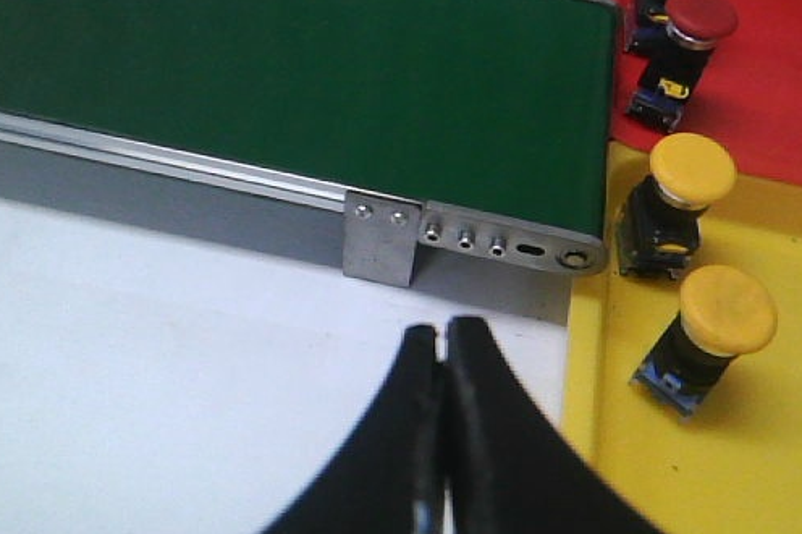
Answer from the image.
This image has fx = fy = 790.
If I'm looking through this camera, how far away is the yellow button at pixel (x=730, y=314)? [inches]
12.2
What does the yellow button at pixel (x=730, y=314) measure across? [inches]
1.5
